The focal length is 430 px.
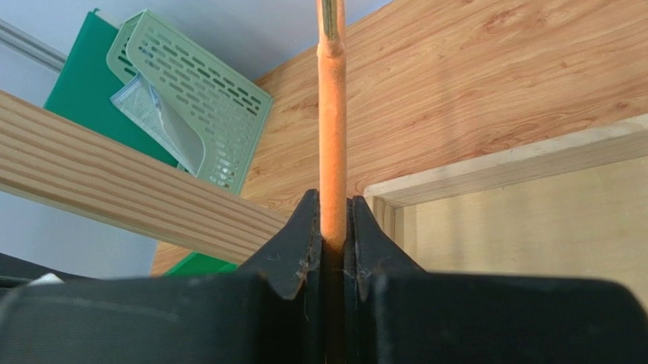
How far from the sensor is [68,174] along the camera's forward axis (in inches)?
9.51

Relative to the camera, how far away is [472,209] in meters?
0.473

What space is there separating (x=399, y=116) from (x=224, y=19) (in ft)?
1.314

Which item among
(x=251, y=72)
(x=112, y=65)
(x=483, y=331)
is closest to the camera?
(x=483, y=331)

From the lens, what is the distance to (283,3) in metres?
0.748

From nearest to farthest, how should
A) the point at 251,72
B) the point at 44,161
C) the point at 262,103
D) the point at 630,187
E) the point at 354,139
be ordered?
the point at 44,161
the point at 630,187
the point at 354,139
the point at 262,103
the point at 251,72

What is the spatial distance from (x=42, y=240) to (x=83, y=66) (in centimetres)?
36.4

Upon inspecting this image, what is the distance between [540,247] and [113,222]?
367 mm

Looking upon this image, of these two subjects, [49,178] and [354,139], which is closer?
[49,178]

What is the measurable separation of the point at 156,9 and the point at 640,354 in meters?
0.880

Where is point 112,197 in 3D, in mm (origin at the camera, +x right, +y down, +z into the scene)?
(-124, 9, 258)

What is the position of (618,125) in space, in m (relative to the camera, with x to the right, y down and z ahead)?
(0.254, -0.049, 0.360)

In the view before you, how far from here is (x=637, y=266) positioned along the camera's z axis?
0.354 meters

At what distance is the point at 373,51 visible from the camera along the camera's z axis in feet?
2.292

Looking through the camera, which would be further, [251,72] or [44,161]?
[251,72]

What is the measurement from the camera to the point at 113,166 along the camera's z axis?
26.1 cm

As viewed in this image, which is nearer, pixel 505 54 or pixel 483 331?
pixel 483 331

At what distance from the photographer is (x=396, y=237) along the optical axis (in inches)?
20.61

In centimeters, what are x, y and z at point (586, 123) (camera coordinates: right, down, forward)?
(27.0, -6.0, 43.1)

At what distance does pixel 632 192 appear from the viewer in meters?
0.375

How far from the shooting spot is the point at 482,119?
0.514 m

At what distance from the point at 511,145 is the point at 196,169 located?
1.689ft
